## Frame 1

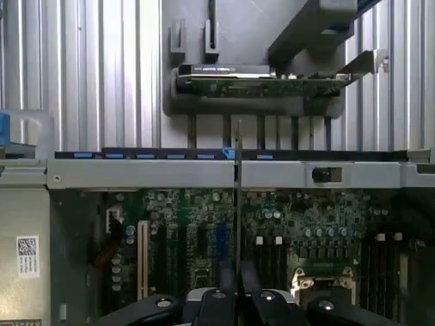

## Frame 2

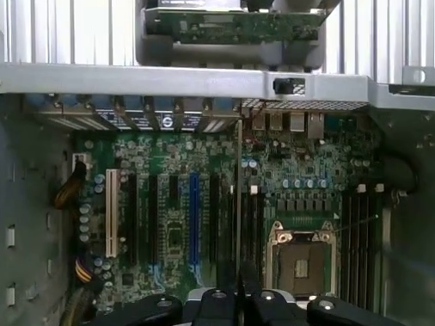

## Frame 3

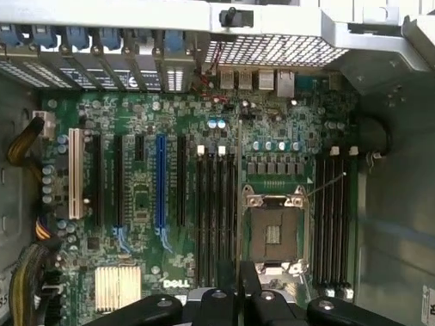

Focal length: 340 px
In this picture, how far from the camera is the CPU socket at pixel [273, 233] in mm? approximately 355 millimetres
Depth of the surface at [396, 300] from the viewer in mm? approximately 304 millimetres
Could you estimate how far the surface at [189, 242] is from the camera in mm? approximately 344 millimetres
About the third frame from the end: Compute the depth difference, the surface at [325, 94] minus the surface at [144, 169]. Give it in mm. approximately 153 millimetres
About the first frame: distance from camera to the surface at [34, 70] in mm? approximately 357 millimetres
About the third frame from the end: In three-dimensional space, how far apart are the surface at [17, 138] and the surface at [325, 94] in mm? approximately 327 millimetres
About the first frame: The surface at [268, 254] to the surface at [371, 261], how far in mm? approximately 120 millimetres
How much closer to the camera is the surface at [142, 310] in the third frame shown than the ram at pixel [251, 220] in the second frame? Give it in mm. 258 millimetres
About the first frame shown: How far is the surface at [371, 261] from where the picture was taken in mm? approximately 383 millimetres
